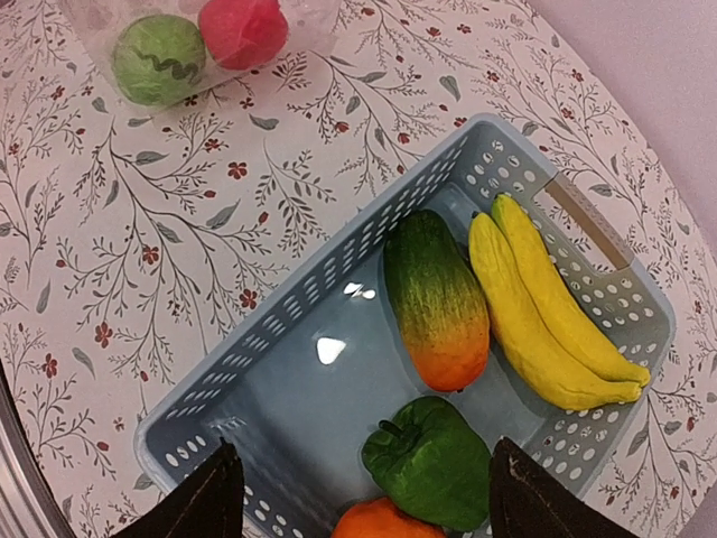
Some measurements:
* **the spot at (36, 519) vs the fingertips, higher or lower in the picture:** lower
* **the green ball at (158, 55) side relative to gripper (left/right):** left
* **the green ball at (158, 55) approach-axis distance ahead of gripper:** 203 millimetres
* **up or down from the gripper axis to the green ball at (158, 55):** up
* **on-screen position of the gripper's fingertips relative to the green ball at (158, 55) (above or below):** below
